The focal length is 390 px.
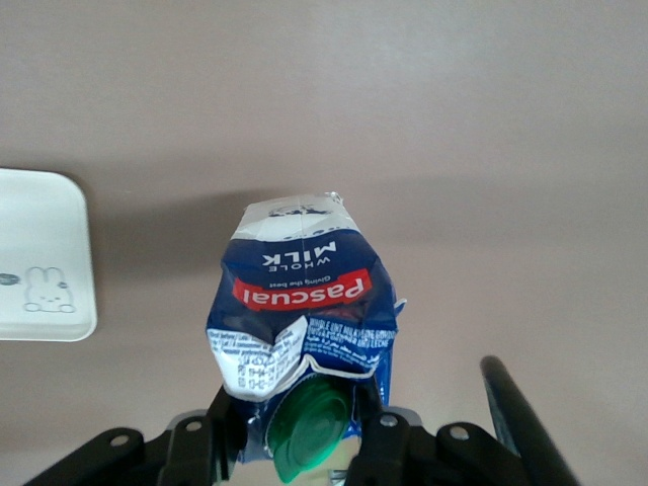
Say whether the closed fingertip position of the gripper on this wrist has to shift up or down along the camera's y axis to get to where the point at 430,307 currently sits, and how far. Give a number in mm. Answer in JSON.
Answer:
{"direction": "down", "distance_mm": 28}

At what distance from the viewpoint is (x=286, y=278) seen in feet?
0.486

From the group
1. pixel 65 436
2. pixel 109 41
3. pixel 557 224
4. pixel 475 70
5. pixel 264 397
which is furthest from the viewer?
pixel 65 436

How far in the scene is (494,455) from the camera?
98 mm

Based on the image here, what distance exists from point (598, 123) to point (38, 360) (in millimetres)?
790

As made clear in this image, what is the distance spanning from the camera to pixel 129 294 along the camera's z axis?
0.502 meters

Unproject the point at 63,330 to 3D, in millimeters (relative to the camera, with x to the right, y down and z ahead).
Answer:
(-342, 112, 504)

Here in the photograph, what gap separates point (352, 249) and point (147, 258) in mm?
402

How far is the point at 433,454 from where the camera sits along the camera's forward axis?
0.107 metres

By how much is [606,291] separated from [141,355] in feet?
2.206

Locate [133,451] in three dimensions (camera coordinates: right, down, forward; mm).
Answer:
(-52, 56, 105)

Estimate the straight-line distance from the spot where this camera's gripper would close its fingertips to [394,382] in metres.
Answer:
0.465

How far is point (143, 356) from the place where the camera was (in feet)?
1.759

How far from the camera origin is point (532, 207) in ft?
1.682

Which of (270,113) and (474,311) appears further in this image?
(474,311)

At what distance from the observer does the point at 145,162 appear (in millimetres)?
448

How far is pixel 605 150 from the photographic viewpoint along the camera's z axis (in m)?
0.495

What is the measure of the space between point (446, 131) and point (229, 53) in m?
0.262

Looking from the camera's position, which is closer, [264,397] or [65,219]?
[264,397]

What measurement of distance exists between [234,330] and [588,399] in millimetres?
732

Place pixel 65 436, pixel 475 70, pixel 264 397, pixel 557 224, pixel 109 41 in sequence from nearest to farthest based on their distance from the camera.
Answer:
pixel 264 397 → pixel 109 41 → pixel 475 70 → pixel 557 224 → pixel 65 436

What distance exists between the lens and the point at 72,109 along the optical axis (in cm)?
42.2

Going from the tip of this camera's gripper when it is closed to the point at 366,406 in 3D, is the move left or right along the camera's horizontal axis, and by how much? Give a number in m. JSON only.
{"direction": "right", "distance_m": 0.024}

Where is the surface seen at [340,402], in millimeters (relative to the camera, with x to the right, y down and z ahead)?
(5, 54, 133)

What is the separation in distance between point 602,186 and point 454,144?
21.8cm

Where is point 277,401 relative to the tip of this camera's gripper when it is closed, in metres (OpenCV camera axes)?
(-0.005, -0.008, -0.035)
